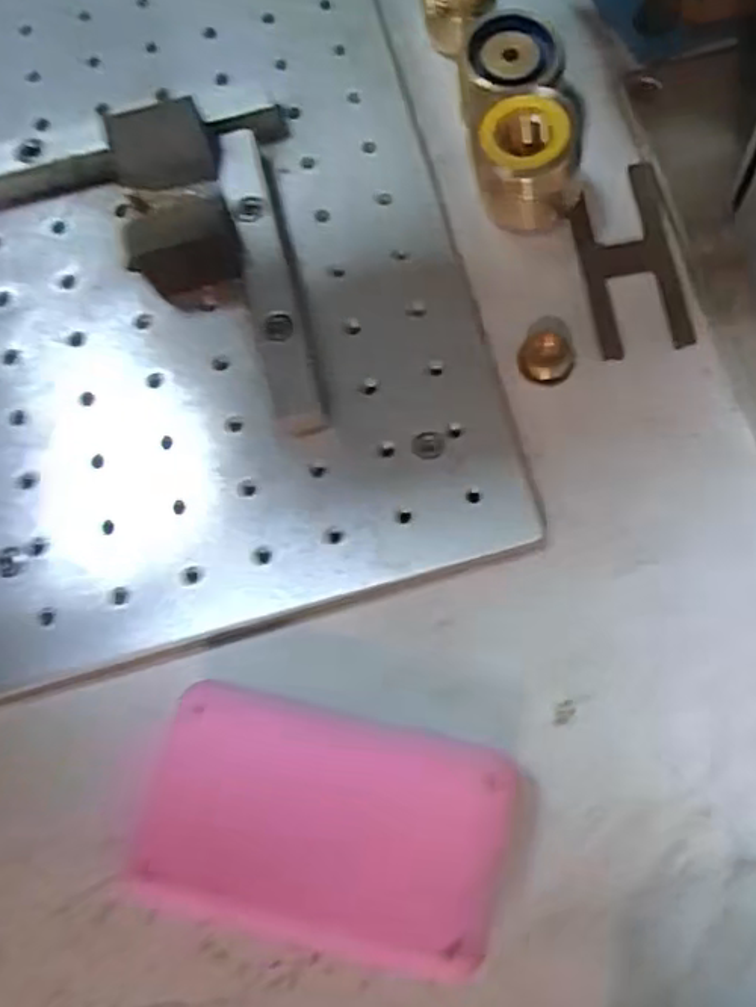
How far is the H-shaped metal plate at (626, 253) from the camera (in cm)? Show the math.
Endpoints: (631, 164), (677, 349)
Actual span ≈ 7.3 cm
Span in the image = √((677 - 631)² + (349 - 164)²) = 191 px
Focal length ≈ 860 px
Distance = focal length × actual span / span in the image = 860 × 7.3 / 191 = 32.9 cm
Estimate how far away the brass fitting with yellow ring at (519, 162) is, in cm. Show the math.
Endpoints: (527, 92), (527, 234)
Actual span ≈ 5.4 cm
Span in the image = 234 - 92 = 142 px
Distance = focal length × actual span / span in the image = 860 × 5.4 / 142 = 32.7 cm
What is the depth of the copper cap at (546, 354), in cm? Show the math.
Endpoints: (548, 328), (548, 387)
Actual span ≈ 2.2 cm
Span in the image = 387 - 328 = 59 px
Distance = focal length × actual span / span in the image = 860 × 2.2 / 59 = 32.1 cm
